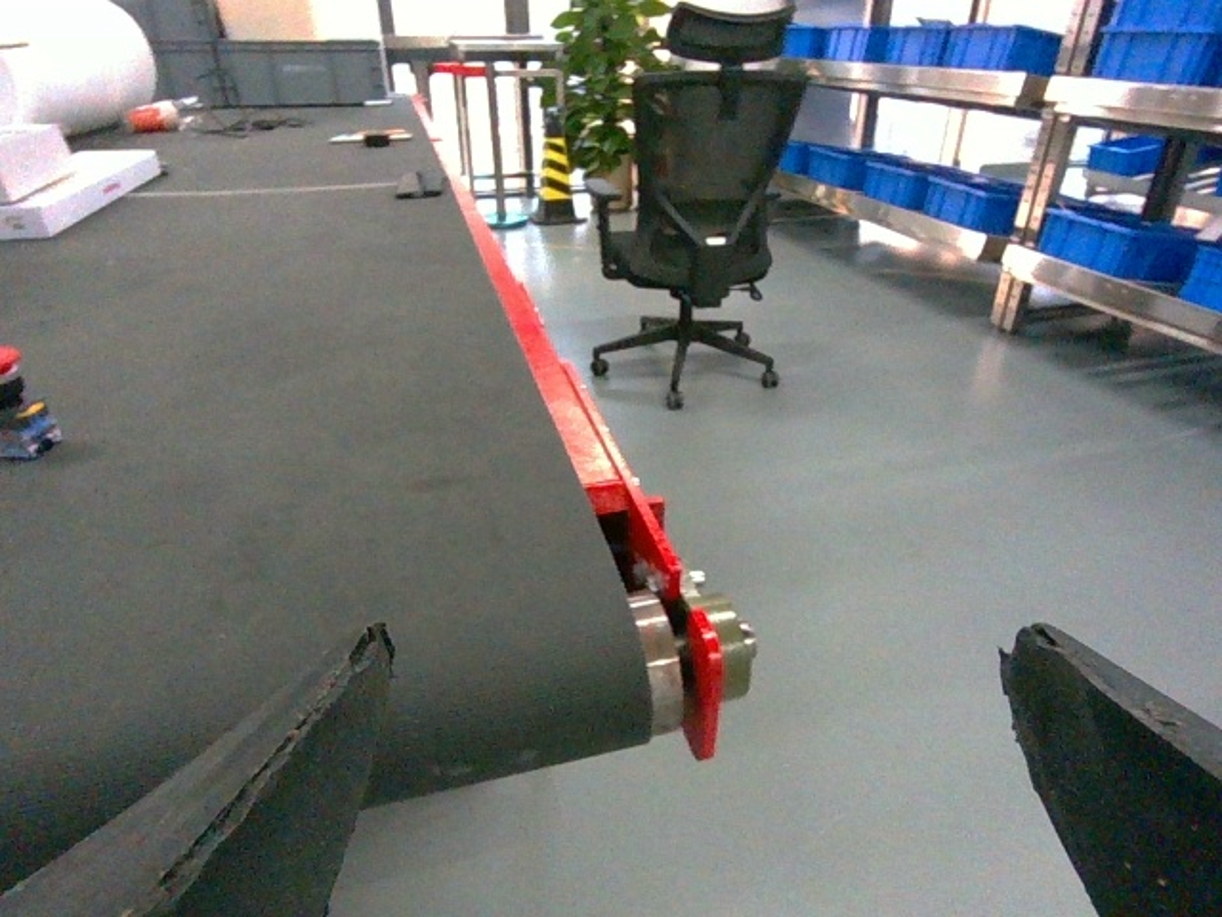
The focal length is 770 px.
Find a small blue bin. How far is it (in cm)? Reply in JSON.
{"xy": [1066, 239], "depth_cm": 258.1}
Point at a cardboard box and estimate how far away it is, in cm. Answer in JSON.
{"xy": [104, 176], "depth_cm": 133.9}
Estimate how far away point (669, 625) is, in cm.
44.4
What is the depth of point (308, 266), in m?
1.019
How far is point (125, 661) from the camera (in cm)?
40.0
